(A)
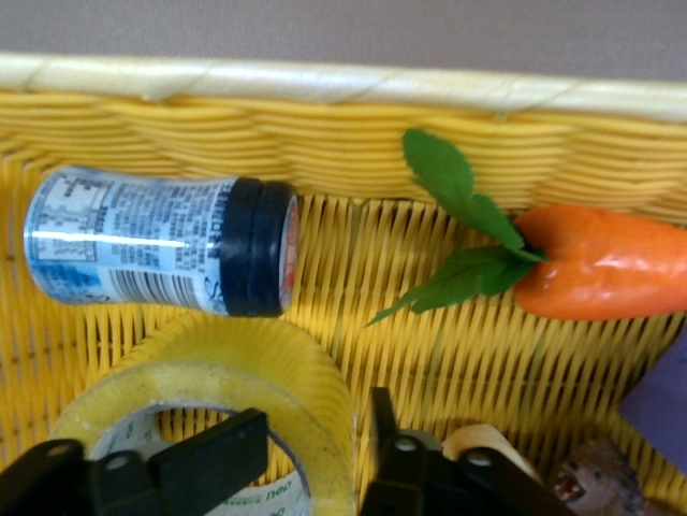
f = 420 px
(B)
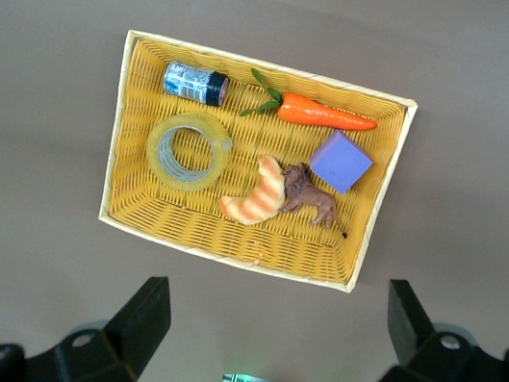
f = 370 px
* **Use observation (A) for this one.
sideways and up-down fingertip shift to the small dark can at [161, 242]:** left: 0.05 m, up: 0.07 m
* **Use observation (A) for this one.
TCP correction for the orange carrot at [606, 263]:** right: 0.09 m, up: 0.06 m
